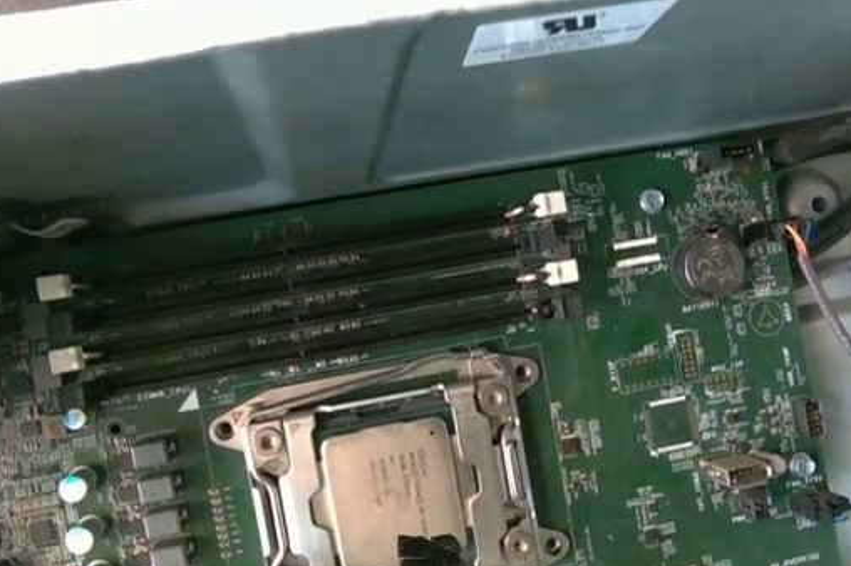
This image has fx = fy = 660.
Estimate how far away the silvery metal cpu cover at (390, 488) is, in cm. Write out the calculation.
Actual size ≈ 8.2 cm
Endpoints: (257, 511), (526, 465)
Apparent size = √((526 - 257)² + (511 - 465)²) = 273 px
Depth = focal length × actual size / apparent size = 660 × 8.2 / 273 = 19.8 cm
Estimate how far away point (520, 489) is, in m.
0.20
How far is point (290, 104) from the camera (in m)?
0.12
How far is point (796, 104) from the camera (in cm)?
19.4
